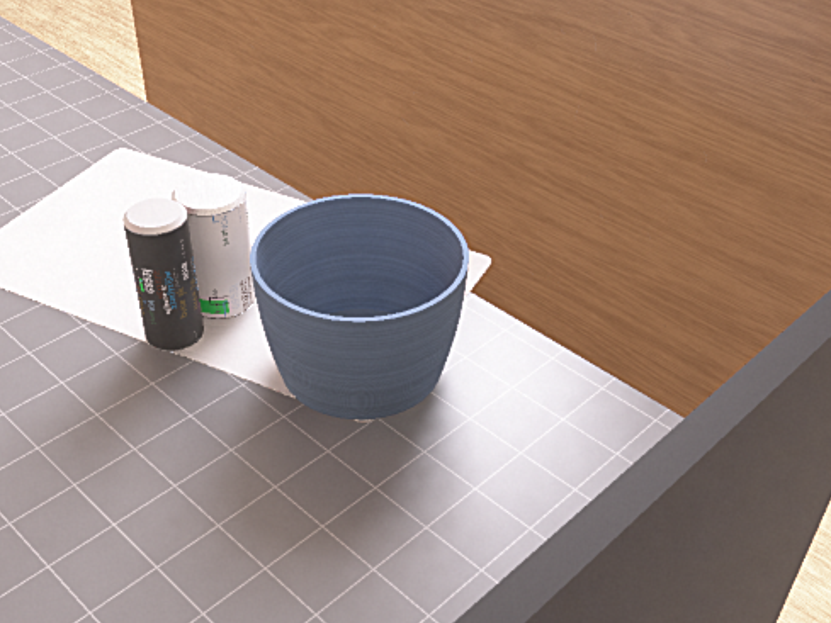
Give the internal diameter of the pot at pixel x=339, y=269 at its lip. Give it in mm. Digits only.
170
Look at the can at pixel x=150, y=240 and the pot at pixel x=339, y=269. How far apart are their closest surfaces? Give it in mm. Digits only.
60
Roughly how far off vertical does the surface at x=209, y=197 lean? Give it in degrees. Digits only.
90
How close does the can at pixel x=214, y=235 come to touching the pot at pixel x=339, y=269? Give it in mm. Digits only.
41
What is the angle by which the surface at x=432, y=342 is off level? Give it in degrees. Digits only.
84
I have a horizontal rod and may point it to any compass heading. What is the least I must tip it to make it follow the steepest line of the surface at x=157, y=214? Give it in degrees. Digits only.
0
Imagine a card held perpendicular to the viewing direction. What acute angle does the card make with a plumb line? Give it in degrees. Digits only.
38
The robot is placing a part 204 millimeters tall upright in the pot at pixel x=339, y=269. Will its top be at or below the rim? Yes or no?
No.
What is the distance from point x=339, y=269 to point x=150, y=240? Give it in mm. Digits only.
180
